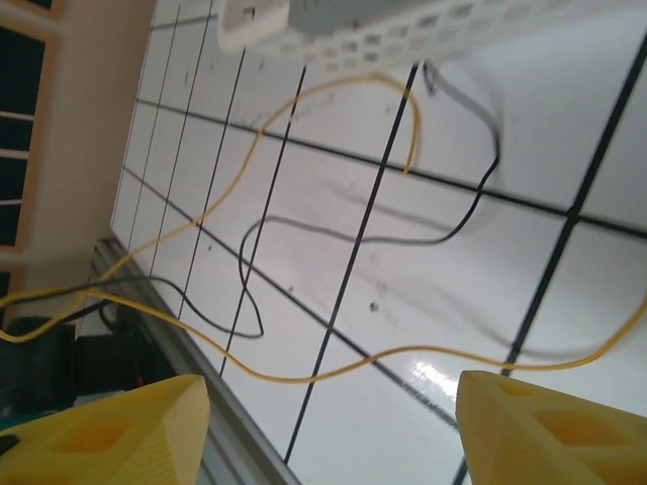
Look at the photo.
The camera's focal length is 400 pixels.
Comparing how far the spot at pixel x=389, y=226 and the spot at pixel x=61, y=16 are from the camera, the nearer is the spot at pixel x=389, y=226.
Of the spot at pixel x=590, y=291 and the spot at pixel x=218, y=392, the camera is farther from the spot at pixel x=218, y=392.
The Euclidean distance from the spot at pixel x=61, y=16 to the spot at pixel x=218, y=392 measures fifty-eight centimetres.
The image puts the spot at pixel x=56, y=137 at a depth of sixty centimetres.
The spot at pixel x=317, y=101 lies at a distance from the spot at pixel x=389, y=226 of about eleven centimetres.
